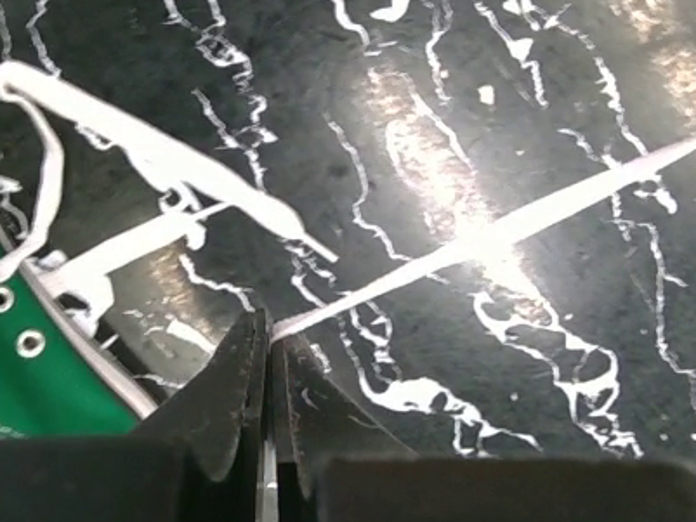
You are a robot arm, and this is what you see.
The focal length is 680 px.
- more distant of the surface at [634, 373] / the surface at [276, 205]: the surface at [634, 373]
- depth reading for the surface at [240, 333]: 12.7 cm
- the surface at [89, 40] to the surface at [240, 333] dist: 15.6 cm
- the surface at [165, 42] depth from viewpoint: 23.5 cm
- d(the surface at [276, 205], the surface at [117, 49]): 8.0 cm
